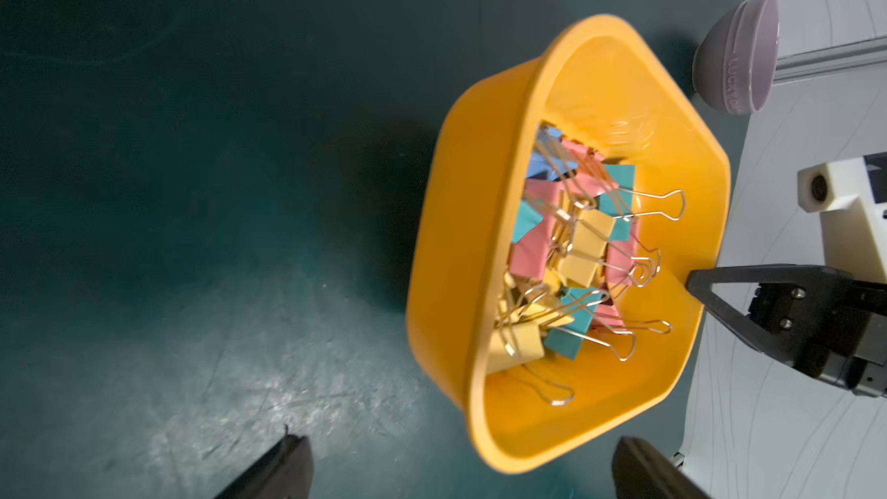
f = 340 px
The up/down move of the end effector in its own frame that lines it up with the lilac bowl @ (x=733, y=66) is 10.4 cm up.
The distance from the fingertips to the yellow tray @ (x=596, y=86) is 15.4 cm.
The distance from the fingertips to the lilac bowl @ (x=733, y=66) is 44.7 cm.
